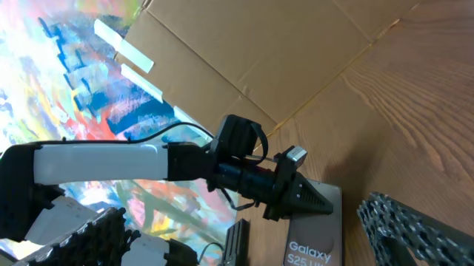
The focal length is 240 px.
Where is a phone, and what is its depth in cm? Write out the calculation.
Pixel: (313, 250)
Edge pixels: (289, 223), (341, 223)
Size in the image = 341 - 289 = 52 px
True size ~ 7.7 cm
Depth = focal length * true size / size in the image = 240 * 7.7 / 52 = 35.5 cm
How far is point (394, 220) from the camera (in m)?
0.074
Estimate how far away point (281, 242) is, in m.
0.454
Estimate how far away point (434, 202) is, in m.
0.283
